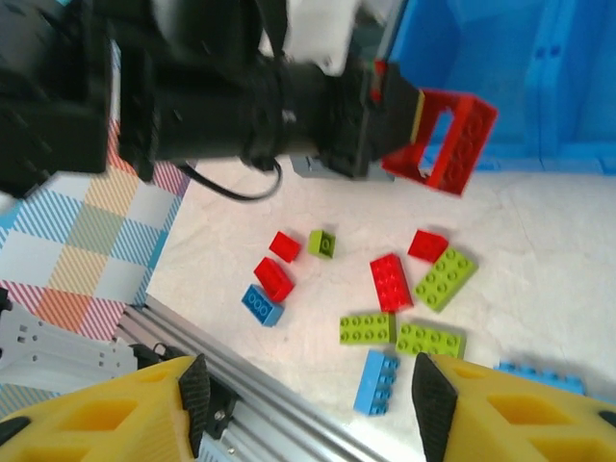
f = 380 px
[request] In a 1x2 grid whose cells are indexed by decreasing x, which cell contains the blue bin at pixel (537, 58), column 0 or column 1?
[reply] column 0
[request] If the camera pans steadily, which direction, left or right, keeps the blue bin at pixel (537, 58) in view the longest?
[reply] right
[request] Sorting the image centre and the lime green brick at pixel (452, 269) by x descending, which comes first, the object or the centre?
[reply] the object
